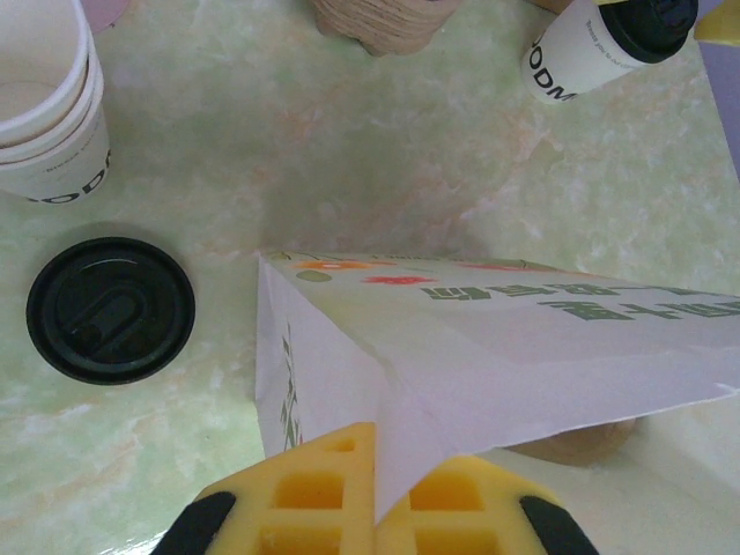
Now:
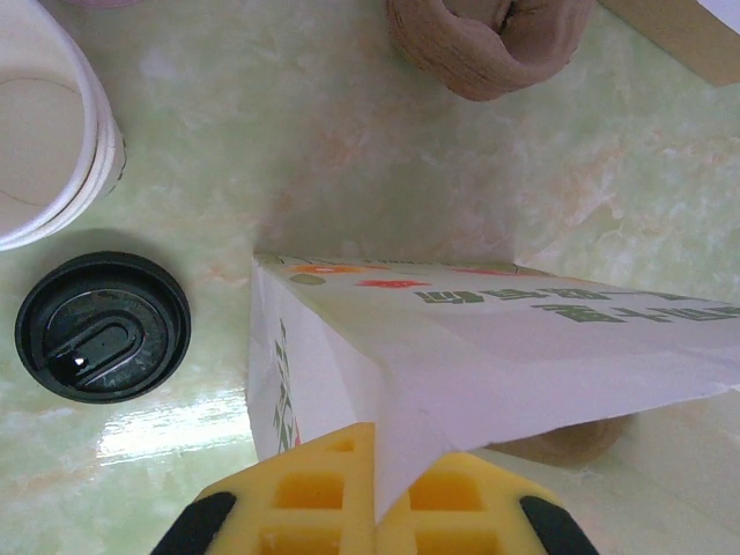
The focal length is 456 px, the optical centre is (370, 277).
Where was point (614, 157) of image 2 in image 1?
[538, 100]
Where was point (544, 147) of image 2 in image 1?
[474, 99]
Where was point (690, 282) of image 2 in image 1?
[645, 197]
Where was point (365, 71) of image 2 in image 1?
[305, 58]
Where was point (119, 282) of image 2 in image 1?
[120, 253]
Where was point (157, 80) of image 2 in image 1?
[127, 89]
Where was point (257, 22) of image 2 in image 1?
[204, 33]
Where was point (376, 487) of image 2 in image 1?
on the gripper
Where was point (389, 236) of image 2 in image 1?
[360, 193]
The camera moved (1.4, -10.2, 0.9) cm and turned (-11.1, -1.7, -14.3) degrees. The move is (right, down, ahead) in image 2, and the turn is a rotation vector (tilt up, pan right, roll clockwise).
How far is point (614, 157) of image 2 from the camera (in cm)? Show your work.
Match in image 1: (538, 100)
Lens distortion: small
Corrected for the turn = (538, 100) rotated by (11.1, 1.7, 14.3) degrees = (624, 43)
Parallax in y = 43 - 157 = -114 px
Pixels from centre = 43 - 277 = -234 px
Depth = (focal length · move down - pixels from centre · move ahead) / parallax = (456 · (-10.2) - (-234) · 0.9) / (-114) = (-4651.2 - (-210.6)) / (-114) = -4440.6 / (-114) = 39.0 cm
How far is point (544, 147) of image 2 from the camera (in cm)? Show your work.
Match in image 1: (474, 99)
Lens distortion: small
Corrected for the turn = (474, 99) rotated by (11.1, 1.7, 14.3) degrees = (556, 24)
Parallax in y = 24 - 147 = -123 px
Pixels from centre = 24 - 277 = -253 px
Depth = (focal length · move down - pixels from centre · move ahead) / parallax = (456 · (-10.2) - (-253) · 0.9) / (-123) = (-4651.2 - (-227.7)) / (-123) = -4423.5 / (-123) = 36.0 cm
